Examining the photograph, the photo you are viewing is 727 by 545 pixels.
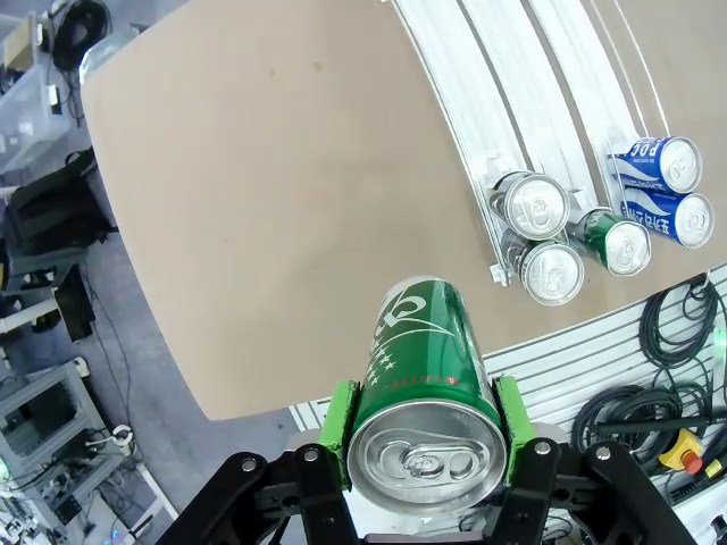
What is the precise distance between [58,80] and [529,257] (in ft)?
7.14

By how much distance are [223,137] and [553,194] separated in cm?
39.7

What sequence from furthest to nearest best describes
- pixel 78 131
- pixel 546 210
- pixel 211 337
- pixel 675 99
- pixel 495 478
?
1. pixel 78 131
2. pixel 211 337
3. pixel 675 99
4. pixel 546 210
5. pixel 495 478

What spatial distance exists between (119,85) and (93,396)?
2.01 metres

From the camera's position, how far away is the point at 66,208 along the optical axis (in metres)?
1.35

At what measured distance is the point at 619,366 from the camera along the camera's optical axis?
0.62m

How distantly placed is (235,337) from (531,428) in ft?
1.68

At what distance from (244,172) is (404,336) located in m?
0.41

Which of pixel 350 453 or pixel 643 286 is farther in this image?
pixel 643 286

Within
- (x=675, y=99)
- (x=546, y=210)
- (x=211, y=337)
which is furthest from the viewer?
(x=211, y=337)

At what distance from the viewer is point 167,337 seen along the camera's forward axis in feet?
1.92

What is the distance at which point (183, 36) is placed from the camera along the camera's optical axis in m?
0.46

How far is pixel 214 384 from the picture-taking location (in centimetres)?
58.9

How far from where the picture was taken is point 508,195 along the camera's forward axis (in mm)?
317

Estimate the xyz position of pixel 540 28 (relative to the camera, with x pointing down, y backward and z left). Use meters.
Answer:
(-0.288, -0.386, -0.206)

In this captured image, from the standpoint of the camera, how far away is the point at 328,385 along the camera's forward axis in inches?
21.76

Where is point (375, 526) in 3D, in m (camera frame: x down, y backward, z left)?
(0.401, -0.577, -0.020)

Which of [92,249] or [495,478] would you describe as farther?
[92,249]

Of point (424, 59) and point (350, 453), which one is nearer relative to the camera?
point (350, 453)

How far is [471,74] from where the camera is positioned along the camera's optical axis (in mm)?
415

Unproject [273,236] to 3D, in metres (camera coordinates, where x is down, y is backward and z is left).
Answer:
(-0.051, -0.510, 0.114)

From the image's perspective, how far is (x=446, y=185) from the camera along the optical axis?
46.0 centimetres

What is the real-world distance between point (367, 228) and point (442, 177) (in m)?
0.11
